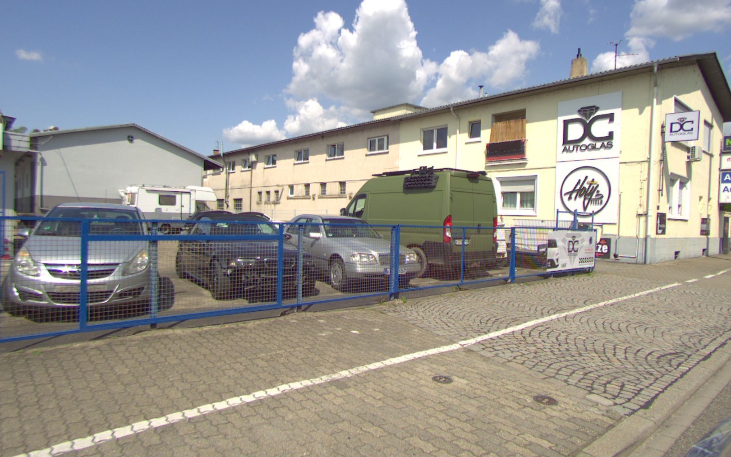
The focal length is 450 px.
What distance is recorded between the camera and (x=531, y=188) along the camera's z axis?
20958mm

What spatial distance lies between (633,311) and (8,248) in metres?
8.60

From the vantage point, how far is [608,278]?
12.0 m

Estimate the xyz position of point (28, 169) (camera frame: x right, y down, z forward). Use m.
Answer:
(-24.06, -4.06, 30.96)

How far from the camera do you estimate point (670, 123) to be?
55.7ft

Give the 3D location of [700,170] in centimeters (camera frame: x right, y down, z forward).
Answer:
(1505, -252, 2076)

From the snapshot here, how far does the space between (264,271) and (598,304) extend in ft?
19.1

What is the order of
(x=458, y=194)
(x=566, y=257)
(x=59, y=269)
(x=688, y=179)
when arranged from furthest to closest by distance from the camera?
(x=688, y=179) → (x=566, y=257) → (x=458, y=194) → (x=59, y=269)

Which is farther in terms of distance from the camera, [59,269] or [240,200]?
[240,200]

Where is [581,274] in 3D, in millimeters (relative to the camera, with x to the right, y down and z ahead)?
(5795, 1204, 12327)

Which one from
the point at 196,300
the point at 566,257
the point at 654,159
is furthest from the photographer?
the point at 654,159

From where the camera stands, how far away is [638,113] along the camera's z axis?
17590mm

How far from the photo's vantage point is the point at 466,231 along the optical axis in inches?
417

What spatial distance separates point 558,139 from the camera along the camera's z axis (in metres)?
19.8

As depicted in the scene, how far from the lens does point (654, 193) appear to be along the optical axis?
56.2 ft

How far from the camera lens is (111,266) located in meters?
4.69

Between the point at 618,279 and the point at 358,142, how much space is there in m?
20.0

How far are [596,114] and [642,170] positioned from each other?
2.88m

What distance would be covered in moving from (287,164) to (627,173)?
2445 cm

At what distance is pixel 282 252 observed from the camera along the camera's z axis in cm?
608

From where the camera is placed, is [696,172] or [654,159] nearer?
[654,159]

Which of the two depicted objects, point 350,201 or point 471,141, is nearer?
point 350,201

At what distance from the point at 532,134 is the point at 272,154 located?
75.4ft
